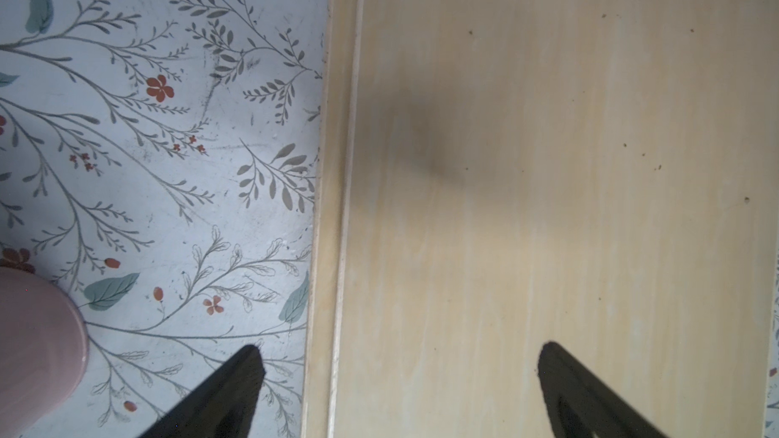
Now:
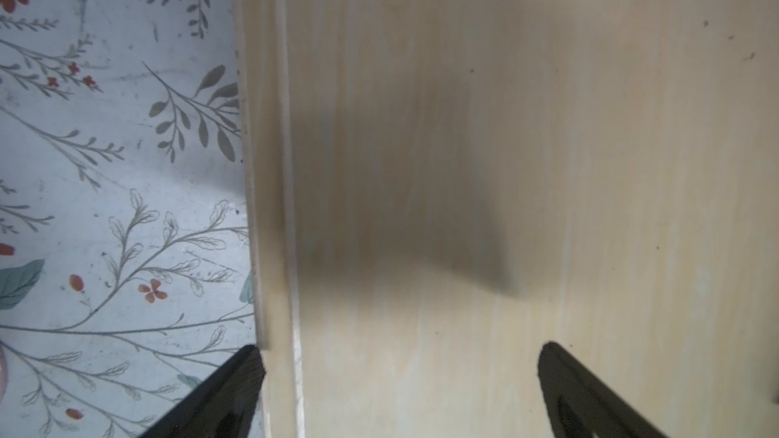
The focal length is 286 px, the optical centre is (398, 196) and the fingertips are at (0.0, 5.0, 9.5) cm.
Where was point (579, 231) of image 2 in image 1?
[541, 283]
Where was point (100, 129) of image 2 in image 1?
[201, 181]
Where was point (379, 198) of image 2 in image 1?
[400, 248]
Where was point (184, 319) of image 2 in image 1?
[233, 330]
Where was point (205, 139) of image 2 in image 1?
[273, 192]
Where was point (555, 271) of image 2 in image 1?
[522, 309]
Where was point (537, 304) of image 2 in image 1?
[509, 333]
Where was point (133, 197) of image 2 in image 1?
[213, 231]
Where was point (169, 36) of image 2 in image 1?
[260, 122]
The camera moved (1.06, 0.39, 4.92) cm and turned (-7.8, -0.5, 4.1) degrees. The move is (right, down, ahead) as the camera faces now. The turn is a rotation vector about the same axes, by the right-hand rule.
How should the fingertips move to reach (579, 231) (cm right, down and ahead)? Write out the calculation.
Match in image 1: (541, 283)
Lens distortion: small
With the camera's turn undone = (541, 283) rotated by (7.8, 0.5, -4.1) degrees = (544, 232)
Shift in x = 544 − 579 = -35 px
Pixels from centre = 544 − 398 = 146 px
Depth = (focal length × move right − pixels from centre × move ahead) ÷ shift = (286 × 1.06 − 146 × 4.92) ÷ (-35) = (303.16 − 718.32) ÷ (-35) = -415.16 ÷ (-35) = 11.9 cm
Right of the camera = (x − centre x) × depth ÷ focal length = (579 − 398) × 11.9 ÷ 286 = 7.5 cm
Down from the camera = (y − centre y) × depth ÷ focal length = (231 − 196) × 11.9 ÷ 286 = 1.5 cm
Offset = (right, down, depth) − fingertips = (7.5, 1.5, 11.9) − (0.0, 5.0, 9.5) = (7.5, -3.5, 2.4) cm
Would the fingertips close on that exact spot? no
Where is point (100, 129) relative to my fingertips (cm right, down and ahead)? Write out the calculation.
Match in image 1: (201, 181)
Lens distortion: small
With the camera's turn undone = (201, 181) rotated by (7.8, 0.5, -4.1) degrees = (200, 156)
Shift in x = 200 − 100 = 100 px
Pixels from centre = 200 − 398 = -198 px
Depth = (focal length × move right − pixels from centre × move ahead) ÷ shift = (286 × 1.06 − (-198) × 4.92) ÷ 100 = (303.16 − (-974.16)) ÷ 100 = 1277.32 ÷ 100 = 12.8 cm
Right of the camera ≈ -13.4 cm
Down from the camera ≈ -2.8 cm
Offset = (right, down, depth) − fingertips = (-13.4, -2.8, 12.8) − (0.0, 5.0, 9.5) = (-13.4, -7.8, 3.3) cm
Would the fingertips close on that exact spot? no
